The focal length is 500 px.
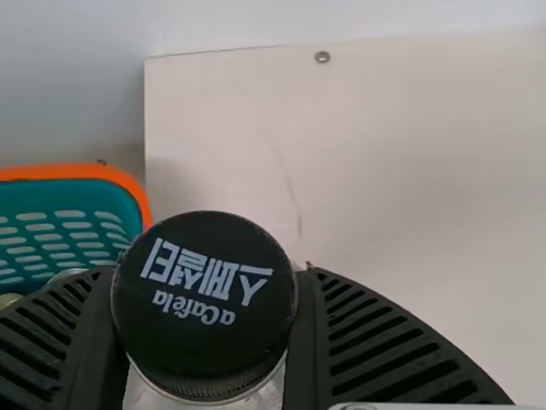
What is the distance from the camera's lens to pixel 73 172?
37.8 cm

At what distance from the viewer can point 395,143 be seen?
0.445 meters

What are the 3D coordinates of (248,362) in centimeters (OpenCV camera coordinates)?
(-0.5, 3.1, 9.7)

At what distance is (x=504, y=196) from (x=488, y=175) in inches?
0.90

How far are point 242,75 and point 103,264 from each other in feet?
0.756

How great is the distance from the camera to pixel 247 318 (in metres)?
0.101

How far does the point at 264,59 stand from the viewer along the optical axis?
0.484 m

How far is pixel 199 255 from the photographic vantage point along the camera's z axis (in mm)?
109

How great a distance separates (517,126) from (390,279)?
0.189 metres

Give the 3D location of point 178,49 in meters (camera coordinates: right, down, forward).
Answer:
(-0.089, -0.147, 0.474)

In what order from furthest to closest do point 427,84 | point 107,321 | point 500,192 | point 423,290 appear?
point 427,84 > point 500,192 > point 423,290 > point 107,321

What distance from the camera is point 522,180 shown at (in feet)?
1.412

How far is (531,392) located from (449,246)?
0.120 metres

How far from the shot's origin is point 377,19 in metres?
0.475

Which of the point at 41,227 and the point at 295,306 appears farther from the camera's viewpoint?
the point at 41,227

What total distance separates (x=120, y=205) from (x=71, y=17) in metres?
0.181

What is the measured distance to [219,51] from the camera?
48.6cm

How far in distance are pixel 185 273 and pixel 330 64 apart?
41.0cm

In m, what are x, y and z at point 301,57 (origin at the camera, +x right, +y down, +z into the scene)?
(0.026, -0.139, 0.485)

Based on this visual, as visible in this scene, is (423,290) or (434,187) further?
(434,187)

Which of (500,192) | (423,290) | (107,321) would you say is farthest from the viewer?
(500,192)

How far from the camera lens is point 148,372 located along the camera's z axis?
9.9 cm

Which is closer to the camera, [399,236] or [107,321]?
[107,321]
